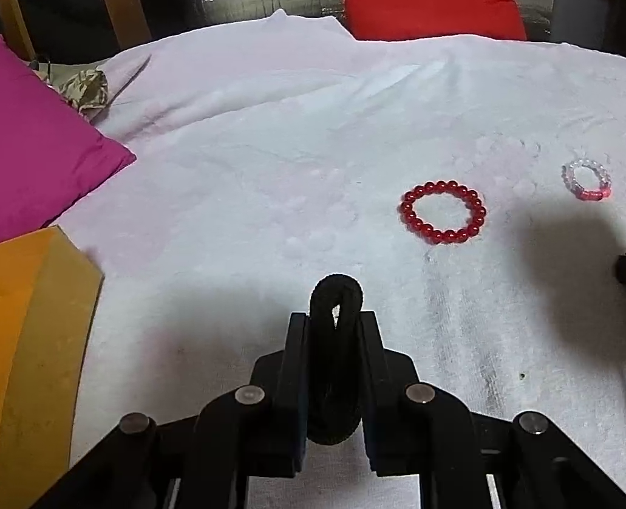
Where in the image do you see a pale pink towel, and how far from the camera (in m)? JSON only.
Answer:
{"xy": [268, 176], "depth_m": 0.334}

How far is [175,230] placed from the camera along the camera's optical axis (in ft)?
1.008

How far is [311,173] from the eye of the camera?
1.067 ft

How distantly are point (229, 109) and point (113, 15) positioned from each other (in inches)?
20.27

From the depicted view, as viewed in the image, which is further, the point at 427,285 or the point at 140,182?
the point at 140,182

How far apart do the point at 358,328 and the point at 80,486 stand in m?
0.092

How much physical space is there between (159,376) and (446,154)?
0.290 metres

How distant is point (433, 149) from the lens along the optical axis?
1.047 ft

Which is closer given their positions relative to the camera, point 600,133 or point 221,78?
point 600,133

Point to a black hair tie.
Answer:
(334,302)

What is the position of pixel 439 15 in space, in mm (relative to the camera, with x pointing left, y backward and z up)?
(-254, -612, 481)

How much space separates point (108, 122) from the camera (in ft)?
1.634

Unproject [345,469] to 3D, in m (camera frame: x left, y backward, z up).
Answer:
(-0.015, -0.162, -0.106)

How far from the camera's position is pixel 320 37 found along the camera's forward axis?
508 mm

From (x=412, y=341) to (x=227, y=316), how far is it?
0.383ft

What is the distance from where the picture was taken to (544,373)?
6.68 inches

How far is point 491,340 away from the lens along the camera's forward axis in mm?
193

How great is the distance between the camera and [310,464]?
0.547 feet

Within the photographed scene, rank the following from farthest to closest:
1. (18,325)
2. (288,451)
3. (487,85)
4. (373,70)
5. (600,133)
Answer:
(373,70) → (487,85) → (600,133) → (18,325) → (288,451)
